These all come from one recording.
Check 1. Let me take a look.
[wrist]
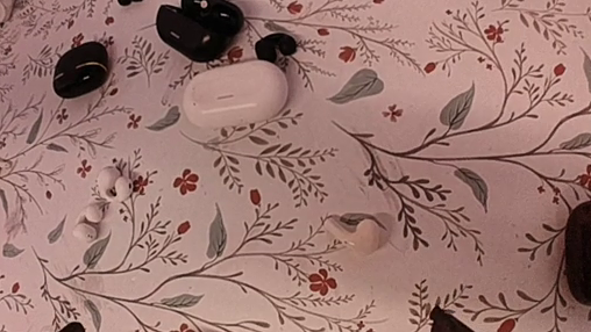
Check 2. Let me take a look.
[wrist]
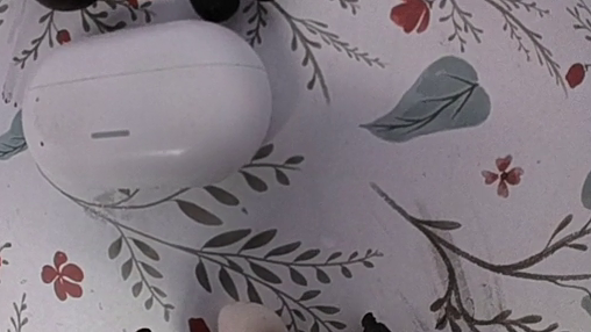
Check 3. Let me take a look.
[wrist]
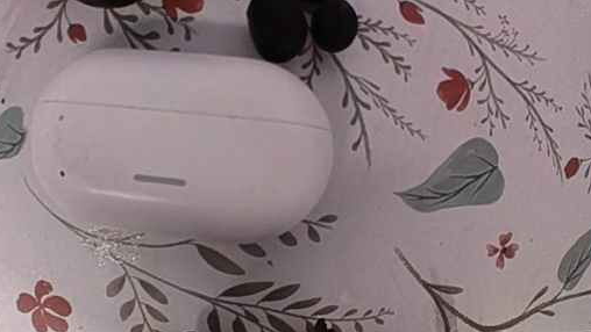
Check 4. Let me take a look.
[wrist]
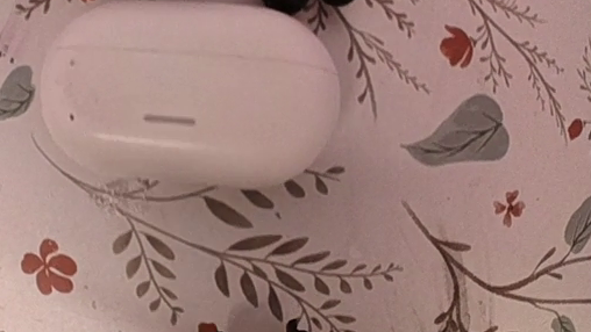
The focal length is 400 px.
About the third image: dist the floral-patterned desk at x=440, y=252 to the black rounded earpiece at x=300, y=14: 3 in
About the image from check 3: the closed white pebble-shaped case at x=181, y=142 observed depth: 3 in
